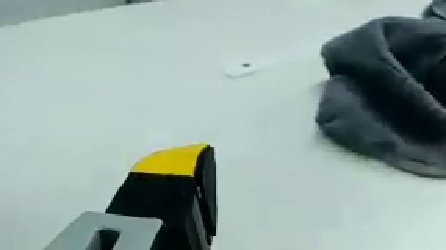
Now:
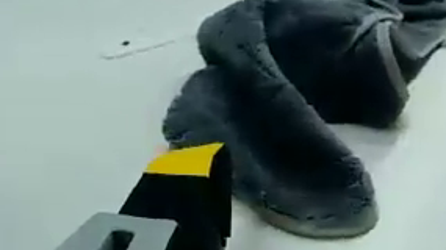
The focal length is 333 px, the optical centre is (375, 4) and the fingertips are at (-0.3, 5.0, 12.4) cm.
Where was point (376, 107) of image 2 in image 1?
out of view
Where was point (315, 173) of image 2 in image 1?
[432, 135]
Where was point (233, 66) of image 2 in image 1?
[366, 70]
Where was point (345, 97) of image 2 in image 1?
[445, 88]
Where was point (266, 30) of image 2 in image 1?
[388, 43]
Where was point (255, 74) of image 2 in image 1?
[387, 73]
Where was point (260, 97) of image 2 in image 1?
[391, 88]
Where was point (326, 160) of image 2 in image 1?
[441, 125]
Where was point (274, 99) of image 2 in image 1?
[402, 88]
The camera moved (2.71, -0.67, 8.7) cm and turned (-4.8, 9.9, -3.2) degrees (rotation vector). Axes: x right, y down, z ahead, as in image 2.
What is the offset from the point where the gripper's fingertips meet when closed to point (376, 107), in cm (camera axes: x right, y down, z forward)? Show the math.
In image 1: out of view, so can't triangulate
Estimated depth: about 21.4 cm
Right of the camera: about 0.1 cm
Down from the camera: about 6.9 cm
From the fingertips = (right, down, depth) - fingertips = (0.1, 6.9, 21.4) - (-0.3, 5.0, 12.4) = (0.4, 1.9, 9.0) cm
Is that point where the fingertips would close? no
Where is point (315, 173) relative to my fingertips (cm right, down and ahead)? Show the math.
In image 1: (432, 135)
Lens distortion: too large to triangulate
Estimated depth: about 14.6 cm
Right of the camera: about -2.9 cm
Down from the camera: about 8.3 cm
From the fingertips = (right, down, depth) - fingertips = (-2.9, 8.3, 14.6) - (-0.3, 5.0, 12.4) = (-2.6, 3.3, 2.2) cm
Is that point where the fingertips would close? no
